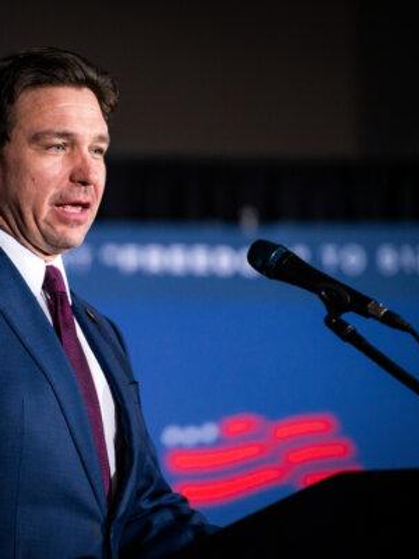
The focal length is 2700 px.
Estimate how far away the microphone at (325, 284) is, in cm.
306.7
